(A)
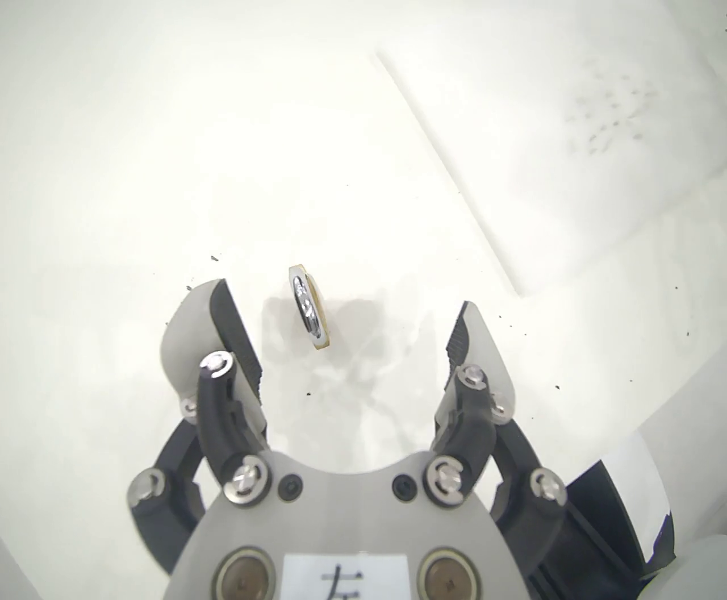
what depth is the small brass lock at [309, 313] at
approx. 11.1 centimeters

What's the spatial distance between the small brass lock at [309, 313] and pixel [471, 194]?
approx. 14.1 centimeters

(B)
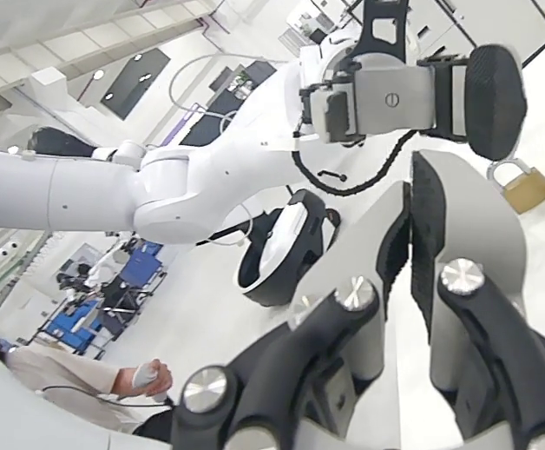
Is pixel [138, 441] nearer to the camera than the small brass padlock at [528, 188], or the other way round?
the small brass padlock at [528, 188]

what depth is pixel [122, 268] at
approx. 521.6 centimeters

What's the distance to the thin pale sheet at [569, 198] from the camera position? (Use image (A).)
approx. 18.6 centimeters

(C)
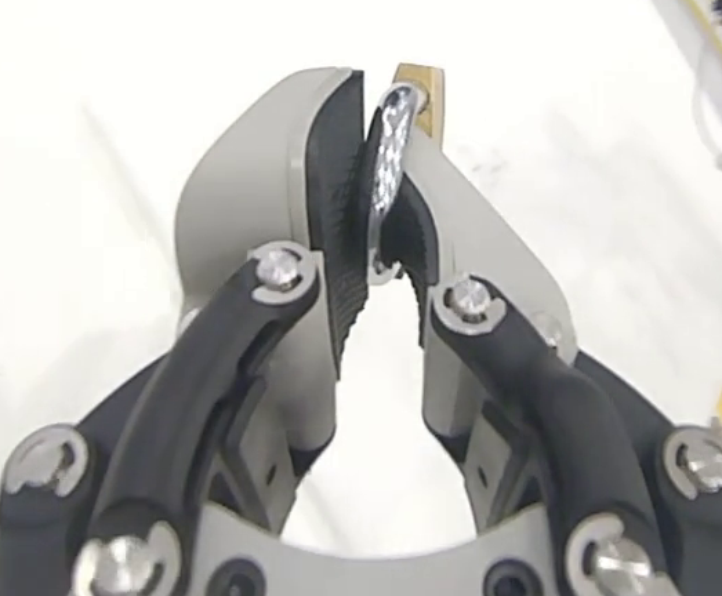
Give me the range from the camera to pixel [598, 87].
approx. 49.2 centimeters

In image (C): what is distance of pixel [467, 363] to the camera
approx. 9.1 centimeters

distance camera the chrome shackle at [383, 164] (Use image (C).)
approx. 12.0 centimeters

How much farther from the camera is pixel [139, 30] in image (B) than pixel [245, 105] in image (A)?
581.2 centimeters

